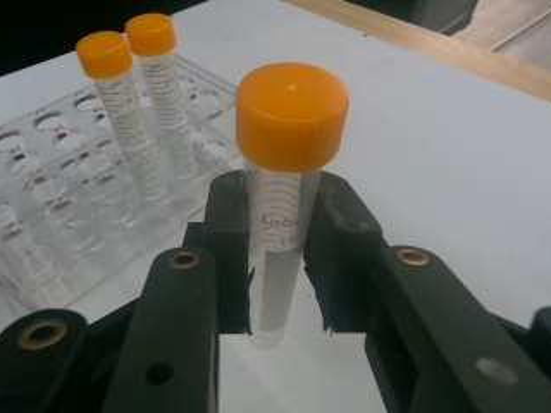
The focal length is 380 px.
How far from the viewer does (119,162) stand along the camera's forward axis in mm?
185

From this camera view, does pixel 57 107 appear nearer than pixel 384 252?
No

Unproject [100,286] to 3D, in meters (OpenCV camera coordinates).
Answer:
(-0.100, 0.046, 0.208)

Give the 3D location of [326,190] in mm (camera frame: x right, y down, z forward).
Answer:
(12, -4, 87)

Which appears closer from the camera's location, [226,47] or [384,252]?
[384,252]

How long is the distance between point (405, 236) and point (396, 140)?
0.311 ft

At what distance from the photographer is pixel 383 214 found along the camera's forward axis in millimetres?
249

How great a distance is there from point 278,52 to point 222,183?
0.339 meters

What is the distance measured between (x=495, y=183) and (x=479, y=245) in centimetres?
6.0

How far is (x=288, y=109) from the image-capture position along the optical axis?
58 millimetres

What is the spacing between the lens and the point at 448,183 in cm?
26.9

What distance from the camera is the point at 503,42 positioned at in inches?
75.12

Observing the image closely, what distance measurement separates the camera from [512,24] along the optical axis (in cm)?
203.3

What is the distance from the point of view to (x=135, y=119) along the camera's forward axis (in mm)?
175

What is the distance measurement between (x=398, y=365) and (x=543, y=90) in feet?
1.386

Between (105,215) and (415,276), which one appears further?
(105,215)

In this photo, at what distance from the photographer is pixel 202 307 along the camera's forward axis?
0.060m

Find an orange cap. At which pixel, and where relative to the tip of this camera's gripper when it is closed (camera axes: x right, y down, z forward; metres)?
(291, 104), offset (0.002, -0.022, -0.054)
